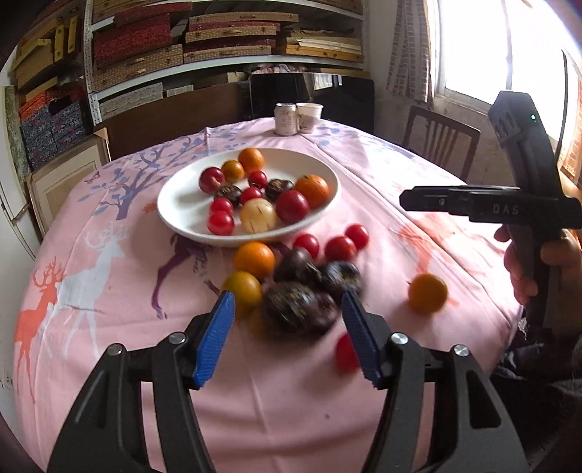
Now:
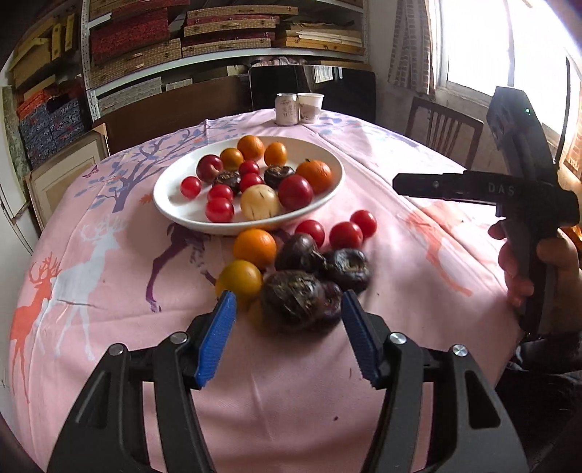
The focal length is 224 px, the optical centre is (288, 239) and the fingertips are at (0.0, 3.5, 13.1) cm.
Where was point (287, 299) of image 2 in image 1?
[284, 308]
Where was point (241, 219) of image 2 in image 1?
[241, 232]
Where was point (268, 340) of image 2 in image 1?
[266, 345]
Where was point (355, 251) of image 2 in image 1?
[348, 264]
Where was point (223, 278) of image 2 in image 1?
[225, 287]
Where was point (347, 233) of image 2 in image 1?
[340, 246]
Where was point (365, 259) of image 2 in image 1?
[357, 272]
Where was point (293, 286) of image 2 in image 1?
[289, 297]
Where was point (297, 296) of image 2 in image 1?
[293, 306]
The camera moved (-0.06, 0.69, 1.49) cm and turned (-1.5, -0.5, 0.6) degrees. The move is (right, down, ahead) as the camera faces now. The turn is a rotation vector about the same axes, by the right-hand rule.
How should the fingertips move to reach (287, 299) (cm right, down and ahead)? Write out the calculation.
Same point in image 1: (284, 308)
Lens distortion: small
Without the rotation = (284, 308) rotated by (1.5, 0.5, -0.6) degrees = (287, 302)
Shift in y = 302 − 299 = 3 px, too small to triangulate
Estimated depth ≈ 12.7 cm
Right of the camera = (x − centre x) × depth / focal length = (287 − 288) × 12.7 / 224 = -0.1 cm
Down from the camera = (y − centre y) × depth / focal length = (299 − 239) × 12.7 / 224 = 3.4 cm
Offset = (right, down, depth) − fingertips = (-0.1, 3.4, 12.7) − (0.0, 3.5, 13.1) = (-0.1, -0.1, -0.4) cm
Between the fingers? yes
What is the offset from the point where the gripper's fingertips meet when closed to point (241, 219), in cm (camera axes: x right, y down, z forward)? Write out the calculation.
Same point in image 1: (241, 232)
Lens distortion: small
Without the rotation = (241, 232) rotated by (1.5, 0.5, -0.6) degrees = (243, 227)
Shift in y = 227 − 219 = 8 px, too small to triangulate
Estimated depth ≈ 24.3 cm
Right of the camera = (x − centre x) × depth / focal length = (241 − 288) × 24.3 / 224 = -5.1 cm
Down from the camera = (y − centre y) × depth / focal length = (219 − 239) × 24.3 / 224 = -2.2 cm
Offset = (right, down, depth) − fingertips = (-5.1, -2.2, 24.3) − (0.0, 3.5, 13.1) = (-5.1, -5.7, 11.2) cm
Between the fingers? no
